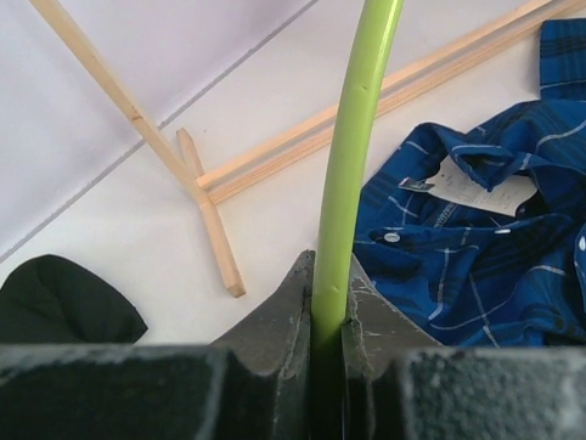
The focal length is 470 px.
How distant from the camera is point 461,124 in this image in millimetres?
517

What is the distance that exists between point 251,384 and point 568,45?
59.6 centimetres

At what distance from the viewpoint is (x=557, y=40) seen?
517 mm

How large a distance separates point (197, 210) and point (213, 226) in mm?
52

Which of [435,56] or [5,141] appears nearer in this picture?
[435,56]

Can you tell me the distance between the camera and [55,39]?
59.2 centimetres

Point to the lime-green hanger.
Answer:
(361, 95)

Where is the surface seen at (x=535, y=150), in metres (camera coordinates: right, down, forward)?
(0.207, -0.060, 0.385)

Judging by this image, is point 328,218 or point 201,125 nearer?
point 328,218

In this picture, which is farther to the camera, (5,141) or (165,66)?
(165,66)

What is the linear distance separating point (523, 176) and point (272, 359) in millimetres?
386

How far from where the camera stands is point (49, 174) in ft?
2.20

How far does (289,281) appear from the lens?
117 millimetres

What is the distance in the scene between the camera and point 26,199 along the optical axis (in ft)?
2.19

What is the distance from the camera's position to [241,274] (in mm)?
509

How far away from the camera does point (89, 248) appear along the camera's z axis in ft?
2.01

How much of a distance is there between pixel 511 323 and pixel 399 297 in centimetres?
8.0

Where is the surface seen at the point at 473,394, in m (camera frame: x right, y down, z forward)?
(0.012, 0.012, 0.031)
